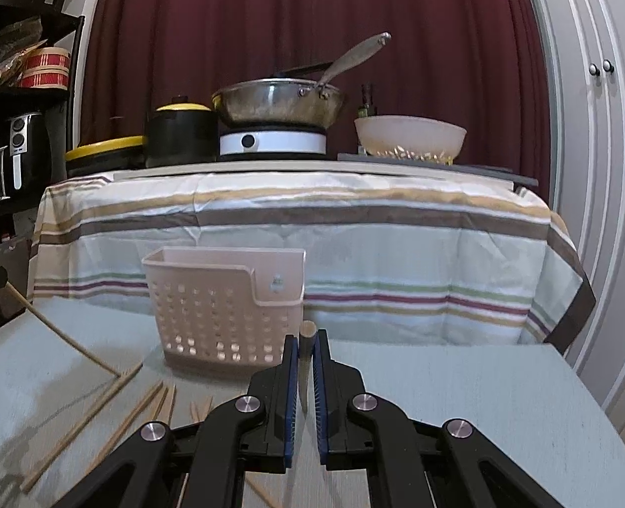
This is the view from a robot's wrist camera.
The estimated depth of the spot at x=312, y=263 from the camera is 49 cm.
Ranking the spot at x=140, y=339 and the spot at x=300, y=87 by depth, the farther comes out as the spot at x=300, y=87.
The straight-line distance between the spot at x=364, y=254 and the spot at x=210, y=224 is 26 cm.
